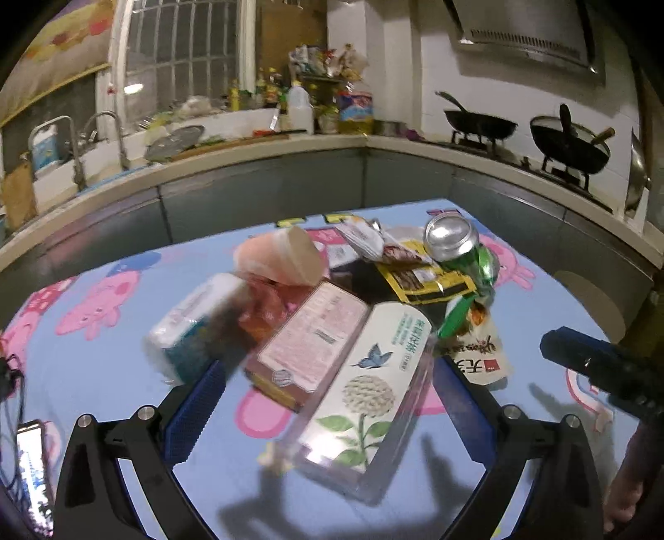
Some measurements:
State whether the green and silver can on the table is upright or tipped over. Tipped over
Quick one: depth of the tall white flower-printed box seen at <365, 398>? Tell me briefly. It's roughly 4.8 in from the lens.
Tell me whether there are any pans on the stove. Yes, there are.
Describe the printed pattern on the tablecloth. It has pink cartoon pig characters on a light blue background.
How far is the tall white flower-printed box seen at <365, 398> away from the spot at pixel <270, 99>? Tell me briefly. About 56.3 in, straight-line.
